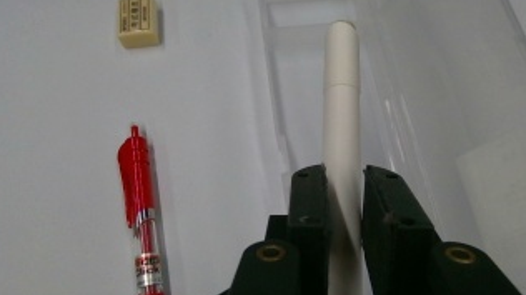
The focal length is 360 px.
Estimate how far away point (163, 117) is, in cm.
21.8
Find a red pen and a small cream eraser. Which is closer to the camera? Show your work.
Red pen: at (132, 155), depth ≈ 19.7 cm
Small cream eraser: at (137, 14), depth ≈ 23.0 cm
Depths: 19.7 < 23.0
Answer: red pen
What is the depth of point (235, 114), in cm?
22.1
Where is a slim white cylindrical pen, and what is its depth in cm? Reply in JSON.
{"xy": [345, 200], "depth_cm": 9.2}
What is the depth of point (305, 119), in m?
0.222
